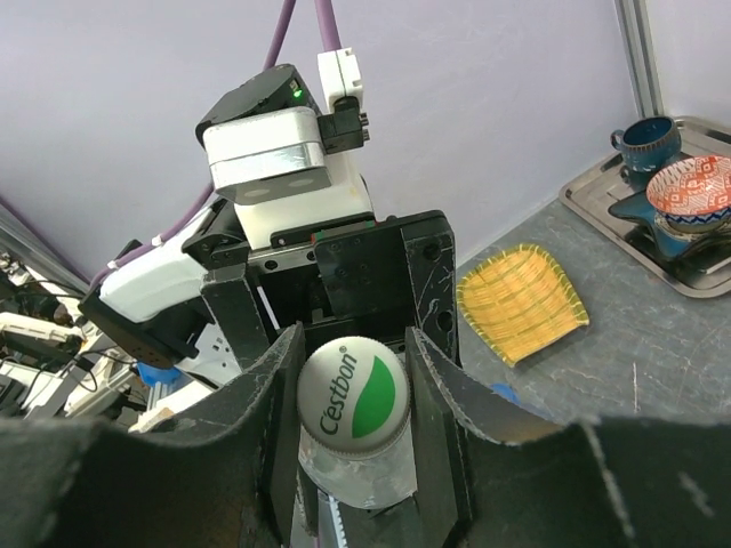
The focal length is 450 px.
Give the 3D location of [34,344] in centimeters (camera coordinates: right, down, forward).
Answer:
(-91.3, 19.2, 122.7)

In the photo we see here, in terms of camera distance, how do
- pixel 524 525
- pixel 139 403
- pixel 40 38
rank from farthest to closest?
pixel 139 403
pixel 40 38
pixel 524 525

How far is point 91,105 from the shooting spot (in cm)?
62.8

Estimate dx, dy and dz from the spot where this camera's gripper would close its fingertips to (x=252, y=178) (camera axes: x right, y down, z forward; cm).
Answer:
(-4.0, -5.8, 2.2)

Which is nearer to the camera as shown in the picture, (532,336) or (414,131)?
(532,336)

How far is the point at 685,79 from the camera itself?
75.1 cm

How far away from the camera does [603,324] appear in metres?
0.623

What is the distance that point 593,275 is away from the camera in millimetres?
683

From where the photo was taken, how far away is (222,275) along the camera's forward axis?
0.195 metres

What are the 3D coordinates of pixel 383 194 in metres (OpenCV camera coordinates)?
(0.036, -0.147, 0.818)

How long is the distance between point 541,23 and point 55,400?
92.8cm

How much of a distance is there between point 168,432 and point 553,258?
720 millimetres

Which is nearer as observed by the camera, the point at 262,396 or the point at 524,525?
the point at 524,525

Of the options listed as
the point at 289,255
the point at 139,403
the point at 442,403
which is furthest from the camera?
the point at 139,403

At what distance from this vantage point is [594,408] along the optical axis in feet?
1.828

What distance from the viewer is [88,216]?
706mm

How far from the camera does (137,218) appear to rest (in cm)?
72.7

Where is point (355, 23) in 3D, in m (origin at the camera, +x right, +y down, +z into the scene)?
(-0.011, -0.375, 0.660)

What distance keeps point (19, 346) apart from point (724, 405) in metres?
1.525

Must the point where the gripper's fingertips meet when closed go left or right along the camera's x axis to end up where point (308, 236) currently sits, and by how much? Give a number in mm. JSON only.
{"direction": "left", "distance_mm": 24}

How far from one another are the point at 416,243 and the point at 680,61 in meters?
0.824

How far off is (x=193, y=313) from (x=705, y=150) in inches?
32.21

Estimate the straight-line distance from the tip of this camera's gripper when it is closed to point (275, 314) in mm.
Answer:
90

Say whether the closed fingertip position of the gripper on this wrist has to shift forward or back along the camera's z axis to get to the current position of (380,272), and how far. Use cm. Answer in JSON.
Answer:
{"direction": "forward", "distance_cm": 6.0}

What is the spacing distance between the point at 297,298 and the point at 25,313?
53.15 inches

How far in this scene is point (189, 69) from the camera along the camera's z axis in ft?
2.085

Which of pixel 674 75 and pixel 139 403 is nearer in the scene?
pixel 674 75
